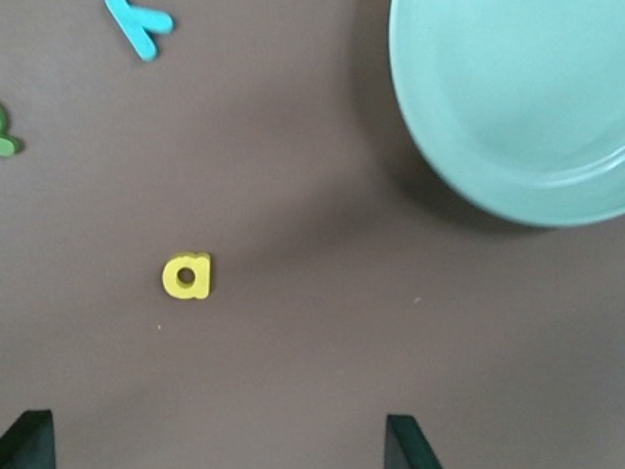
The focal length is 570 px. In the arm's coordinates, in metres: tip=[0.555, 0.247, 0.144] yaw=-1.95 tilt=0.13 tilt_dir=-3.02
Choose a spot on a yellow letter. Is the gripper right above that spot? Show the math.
Yellow letter: pixel (188, 276)
Where the gripper would land: (221, 268)
Error right in the picture: about -0.019 m
Error up in the picture: about -0.004 m
Picture right, in the arm's axes = (cos(yaw), sin(yaw)) = (cos(-1.95), sin(-1.95)) = (-0.370, -0.929)
Picture up, in the arm's axes = (-sin(yaw), cos(yaw)) = (0.929, -0.370)
Move = error right * picture right + error up * picture up = -0.019 * (-0.370, -0.929) + (-0.004) * (0.929, -0.370) = (0.003, 0.019) m
Target = tip + move = (0.555, 0.247) + (0.003, 0.019) = (0.558, 0.266) m
Distance to move = sqrt(0.003^2 + 0.019^2) = 0.019 m
Lined up (within 0.02 m)? 0.019 < 0.02, so yes
